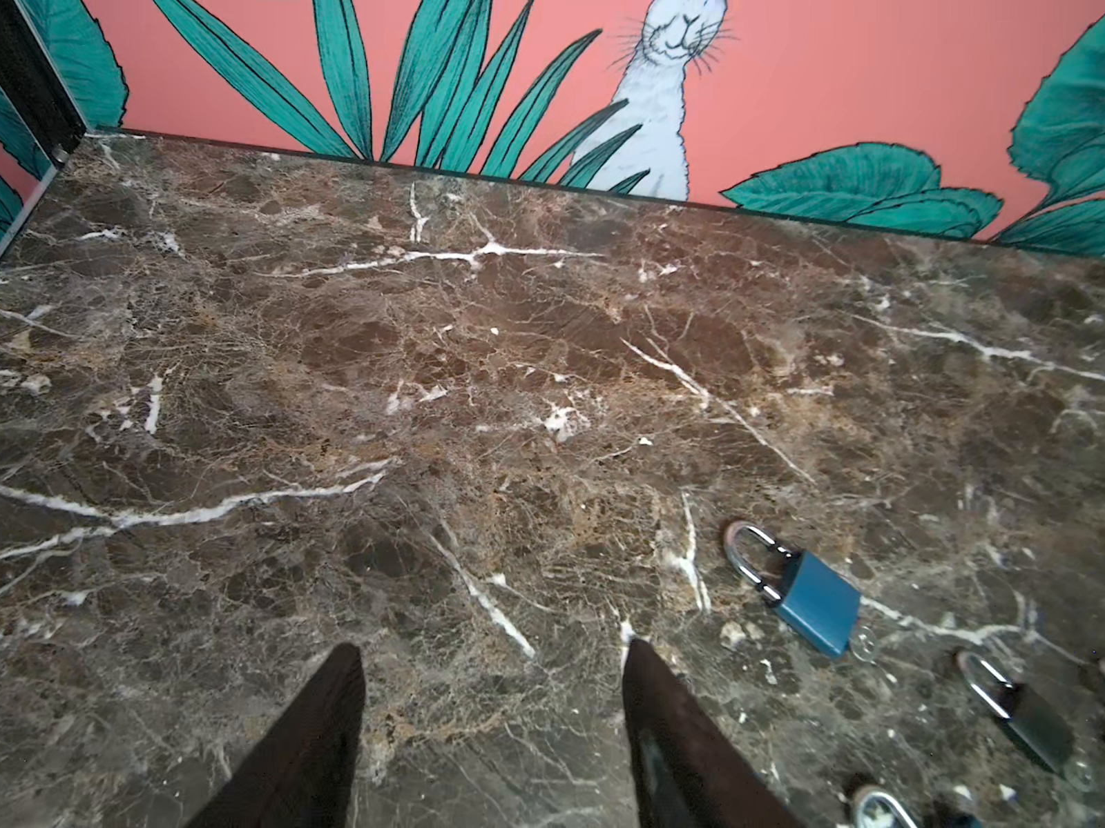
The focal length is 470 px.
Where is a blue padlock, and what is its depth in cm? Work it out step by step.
Pixel: (814, 599)
Opposite edges: (771, 606), (814, 555)
Apparent size = √((814 − 771)² + (606 − 555)²) = 67 px
Physical size ≈ 4.2 cm
Distance from the camera = focal length × physical size / apparent size = 470 × 4.2 / 67 = 29.5 cm
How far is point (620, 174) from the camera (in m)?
0.49
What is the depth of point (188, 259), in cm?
35.4
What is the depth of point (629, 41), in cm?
39.6
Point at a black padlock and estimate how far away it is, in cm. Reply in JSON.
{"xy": [1031, 722], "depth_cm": 26.8}
